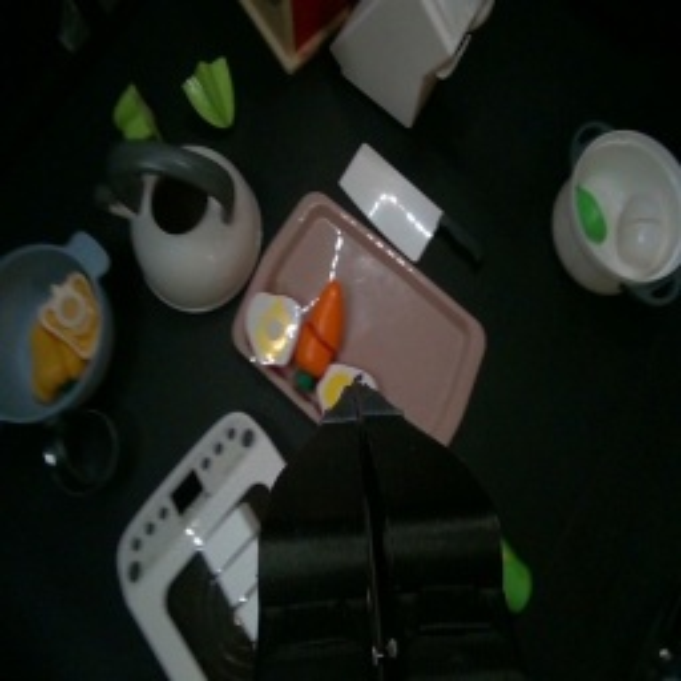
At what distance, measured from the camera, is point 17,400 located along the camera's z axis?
39.7cm

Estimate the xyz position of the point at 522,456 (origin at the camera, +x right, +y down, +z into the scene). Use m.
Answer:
(0.186, 0.087, 0.428)

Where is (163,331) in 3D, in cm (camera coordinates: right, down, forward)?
(-19.0, -1.0, 44.3)

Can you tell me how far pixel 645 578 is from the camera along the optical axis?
16.13 inches

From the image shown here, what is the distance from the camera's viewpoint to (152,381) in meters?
0.44

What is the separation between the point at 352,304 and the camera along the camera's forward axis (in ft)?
1.46

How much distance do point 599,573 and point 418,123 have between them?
40.3 cm

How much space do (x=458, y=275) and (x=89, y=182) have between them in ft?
1.38

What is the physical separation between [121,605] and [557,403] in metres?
0.47

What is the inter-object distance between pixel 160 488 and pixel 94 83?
14.23 inches

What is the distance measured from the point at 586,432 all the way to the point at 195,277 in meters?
0.41

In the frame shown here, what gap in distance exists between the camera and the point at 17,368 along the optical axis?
0.41 metres

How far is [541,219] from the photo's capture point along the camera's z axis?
45.9cm

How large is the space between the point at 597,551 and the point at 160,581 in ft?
1.40

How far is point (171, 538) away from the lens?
394 mm

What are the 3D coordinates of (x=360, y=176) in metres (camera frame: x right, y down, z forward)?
(0.021, -0.139, 0.464)

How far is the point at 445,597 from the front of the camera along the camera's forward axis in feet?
0.23

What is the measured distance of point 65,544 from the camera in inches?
16.29
